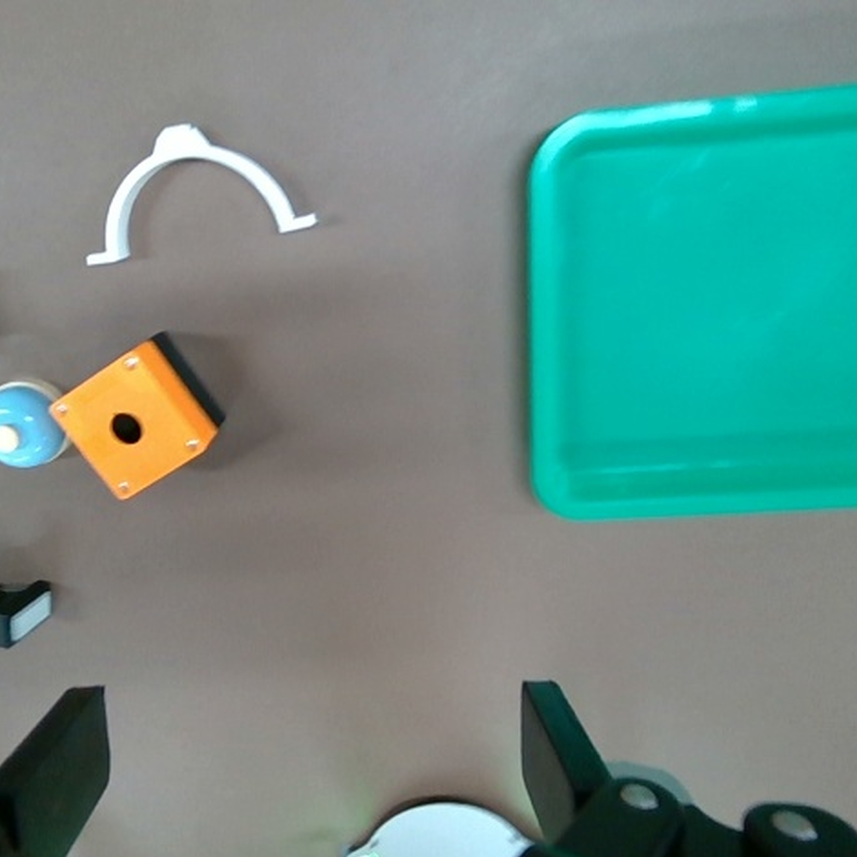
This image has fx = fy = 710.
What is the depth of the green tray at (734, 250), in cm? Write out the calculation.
Physical span: about 26.8 cm
Opposite edges: (732, 96), (738, 509)
Span in pixels = sqrt((738 - 732)^2 + (509 - 96)^2) = 413 px
Depth = focal length * physical span / span in pixels = 710 * 26.8 / 413 = 46.1 cm
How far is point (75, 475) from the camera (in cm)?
53.9
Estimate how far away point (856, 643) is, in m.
0.551
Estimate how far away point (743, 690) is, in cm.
57.3
